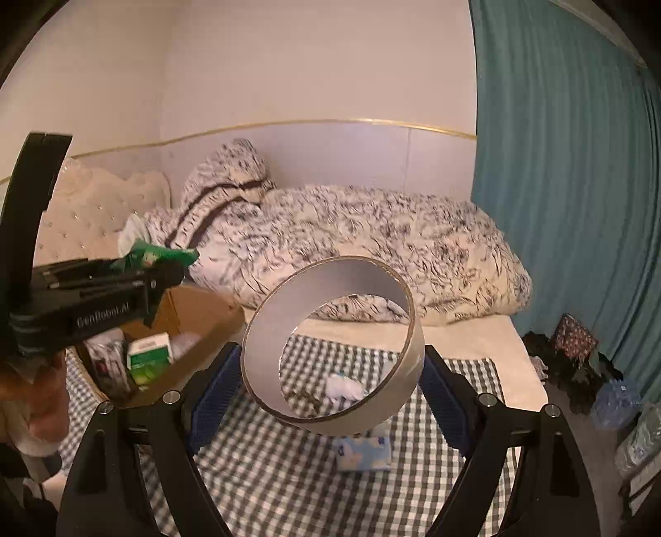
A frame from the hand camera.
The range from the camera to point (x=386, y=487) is 25 cm.
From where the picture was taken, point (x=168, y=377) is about 25 cm away.
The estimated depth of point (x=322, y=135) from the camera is 116 cm.
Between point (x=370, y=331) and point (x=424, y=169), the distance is 90 cm.
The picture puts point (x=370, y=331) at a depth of 59 cm.
